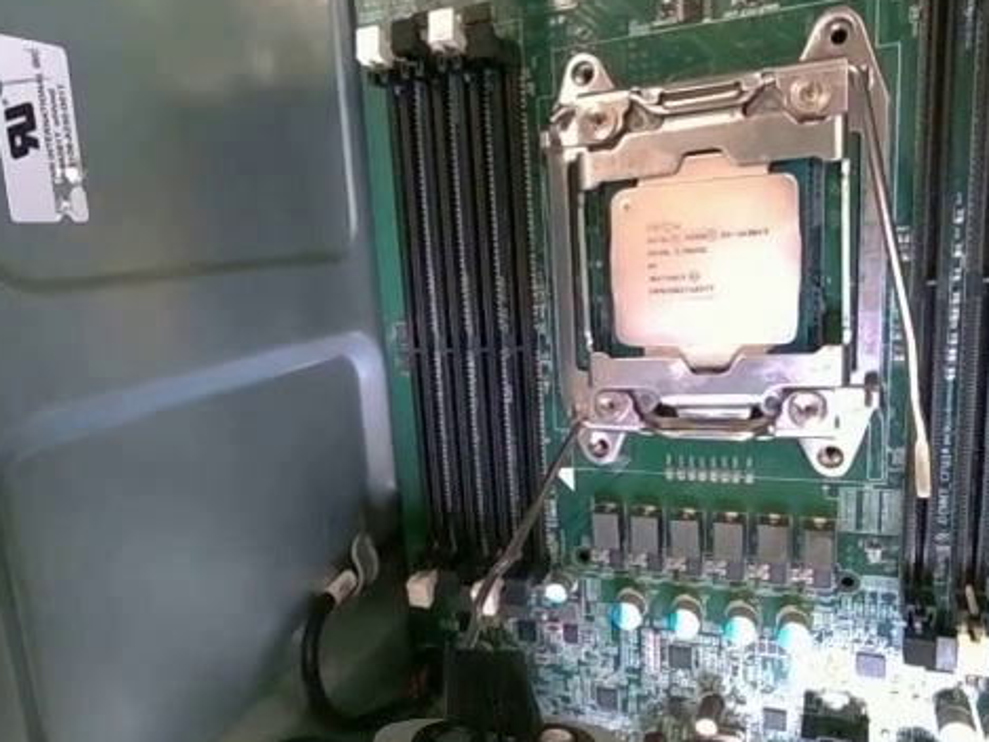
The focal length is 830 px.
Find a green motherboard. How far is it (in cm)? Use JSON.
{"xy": [747, 580], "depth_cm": 21.3}
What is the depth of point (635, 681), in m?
0.237
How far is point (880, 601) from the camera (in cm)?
20.1
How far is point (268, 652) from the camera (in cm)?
21.3
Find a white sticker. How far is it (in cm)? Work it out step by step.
Pixel: (34, 110)
Endpoints: (23, 39), (51, 222)
Size in the image = √((51 − 23)² + (222 − 39)²) = 185 px
Actual size ≈ 3.1 cm
Distance from the camera = focal length × actual size ÷ size in the image = 830 × 3.1 ÷ 185 = 13.9 cm
